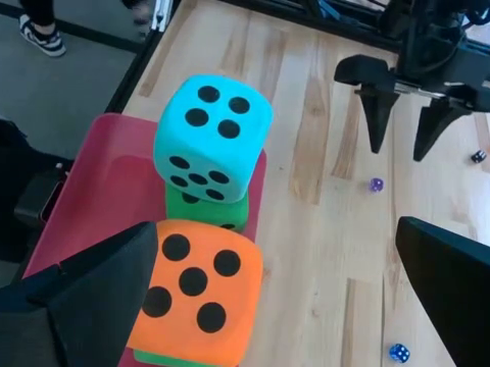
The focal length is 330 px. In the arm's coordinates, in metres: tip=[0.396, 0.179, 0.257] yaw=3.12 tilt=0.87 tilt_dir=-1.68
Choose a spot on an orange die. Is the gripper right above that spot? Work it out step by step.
Orange die: at (196, 291)
Spot straight below the gripper: (251, 296)
Gap right in the picture ≈ -0.033 m
Gap up in the picture ≈ 0.001 m
Picture right, in the arm's axes = (cos(yaw), sin(yaw)) = (cos(3.12), sin(3.12)) = (-1.000, 0.022)
Picture up, in the arm's axes = (-sin(yaw), cos(yaw)) = (-0.022, -1.000)
Move = gap right * picture right + gap up * picture up = -0.033 * (-1.000, 0.022) + 0.001 * (-0.022, -1.000) = (0.033, -0.002) m
New position = tip + move = (0.396, 0.179) + (0.033, -0.002) = (0.429, 0.177) m
Distance to move = sqrt(0.033^2 + (-0.002)^2) = 0.033 m
Lined up (within 0.02 m)? 0.033 >= 0.02, so no
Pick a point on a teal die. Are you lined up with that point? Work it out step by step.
Teal die: at (209, 126)
Spot straight below the gripper: (251, 296)
Gap right in the picture ≈ -0.034 m
Gap up in the picture ≈ 0.119 m
Picture right, in the arm's axes = (cos(yaw), sin(yaw)) = (cos(3.12), sin(3.12)) = (-1.000, 0.022)
Picture up, in the arm's axes = (-sin(yaw), cos(yaw)) = (-0.022, -1.000)
Move = gap right * picture right + gap up * picture up = -0.034 * (-1.000, 0.022) + 0.119 * (-0.022, -1.000) = (0.031, -0.120) m
New position = tip + move = (0.396, 0.179) + (0.031, -0.120) = (0.427, 0.059) m
Distance to move = sqrt(0.031^2 + (-0.120)^2) = 0.124 m
Lined up (within 0.02 m)? 0.124 >= 0.02, so no
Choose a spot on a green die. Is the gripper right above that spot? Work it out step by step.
Green die: at (206, 213)
Spot straight below the gripper: (251, 296)
Gap right in the picture ≈ -0.034 m
Gap up in the picture ≈ 0.085 m
Picture right, in the arm's axes = (cos(yaw), sin(yaw)) = (cos(3.12), sin(3.12)) = (-1.000, 0.022)
Picture up, in the arm's axes = (-sin(yaw), cos(yaw)) = (-0.022, -1.000)
Move = gap right * picture right + gap up * picture up = -0.034 * (-1.000, 0.022) + 0.085 * (-0.022, -1.000) = (0.032, -0.086) m
New position = tip + move = (0.396, 0.179) + (0.032, -0.086) = (0.428, 0.093) m
Distance to move = sqrt(0.032^2 + (-0.086)^2) = 0.092 m
Lined up (within 0.02 m)? 0.092 >= 0.02, so no
